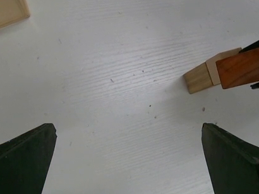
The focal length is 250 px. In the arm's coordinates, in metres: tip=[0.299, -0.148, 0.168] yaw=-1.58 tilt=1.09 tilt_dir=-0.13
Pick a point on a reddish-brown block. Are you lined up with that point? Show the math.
Reddish-brown block: pixel (243, 68)
Going straight down, the gripper lands at: (101, 139)
Error right in the picture ≈ 0.124 m
Error up in the picture ≈ 0.063 m
Picture right, in the arm's axes = (cos(yaw), sin(yaw)) = (cos(-1.58), sin(-1.58)) = (-0.009, -1.000)
Picture up, in the arm's axes = (-sin(yaw), cos(yaw)) = (1.000, -0.009)
Move = error right × picture right + error up × picture up = 0.124 × (-0.009, -1.000) + 0.063 × (1.000, -0.009) = (0.062, -0.125) m
Goal = tip + move = (0.299, -0.148) + (0.062, -0.125) = (0.361, -0.273) m
Distance to move = √(0.062² + (-0.125)²) = 0.140 m
Lined up (within 0.02 m)? 0.140 ≥ 0.02, so no
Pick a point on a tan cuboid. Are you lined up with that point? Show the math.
Tan cuboid: pixel (205, 74)
Going straight down, the gripper lands at: (101, 139)
Error right in the picture ≈ 0.113 m
Error up in the picture ≈ 0.071 m
Picture right, in the arm's axes = (cos(yaw), sin(yaw)) = (cos(-1.58), sin(-1.58)) = (-0.009, -1.000)
Picture up, in the arm's axes = (-sin(yaw), cos(yaw)) = (1.000, -0.009)
Move = error right × picture right + error up × picture up = 0.113 × (-0.009, -1.000) + 0.071 × (1.000, -0.009) = (0.070, -0.114) m
Goal = tip + move = (0.299, -0.148) + (0.070, -0.114) = (0.369, -0.262) m
Distance to move = √(0.070² + (-0.114)²) = 0.134 m
Lined up (within 0.02 m)? 0.134 ≥ 0.02, so no
